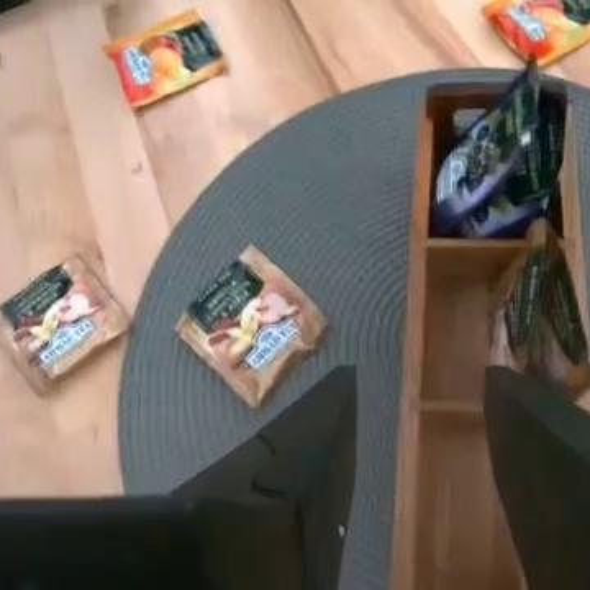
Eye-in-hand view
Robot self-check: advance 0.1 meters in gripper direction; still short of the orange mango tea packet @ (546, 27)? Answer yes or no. Yes
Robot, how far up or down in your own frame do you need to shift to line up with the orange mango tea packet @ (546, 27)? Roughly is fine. Up by 0.10 meters
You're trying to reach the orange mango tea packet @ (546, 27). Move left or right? Right
